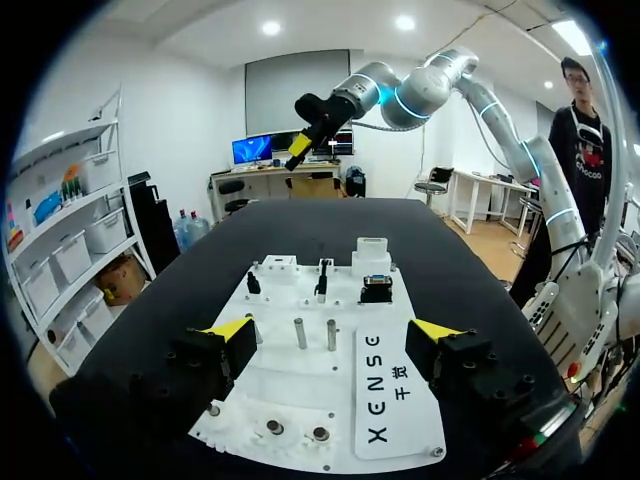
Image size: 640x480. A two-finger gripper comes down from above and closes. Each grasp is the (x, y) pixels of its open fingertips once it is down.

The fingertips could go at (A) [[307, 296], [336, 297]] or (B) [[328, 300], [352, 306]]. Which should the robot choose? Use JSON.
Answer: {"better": "A", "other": "finger_hits_object"}

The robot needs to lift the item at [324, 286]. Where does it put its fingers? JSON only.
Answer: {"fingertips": [[311, 294], [335, 299]]}

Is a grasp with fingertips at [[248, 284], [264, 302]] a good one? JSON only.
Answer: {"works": true}

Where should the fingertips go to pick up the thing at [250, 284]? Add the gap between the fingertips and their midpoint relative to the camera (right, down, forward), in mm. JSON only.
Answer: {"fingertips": [[235, 293], [277, 293]], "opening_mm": 62, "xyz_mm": [-100, 66, 267]}

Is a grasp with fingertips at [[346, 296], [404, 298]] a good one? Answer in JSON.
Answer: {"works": true}

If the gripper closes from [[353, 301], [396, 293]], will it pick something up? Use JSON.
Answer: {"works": true}

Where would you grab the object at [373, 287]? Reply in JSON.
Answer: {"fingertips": [[351, 287], [402, 306]]}

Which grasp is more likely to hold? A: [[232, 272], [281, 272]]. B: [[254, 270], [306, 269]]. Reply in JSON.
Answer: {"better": "B", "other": "finger_hits_object"}

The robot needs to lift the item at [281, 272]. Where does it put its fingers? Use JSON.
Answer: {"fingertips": [[256, 269], [305, 270]]}

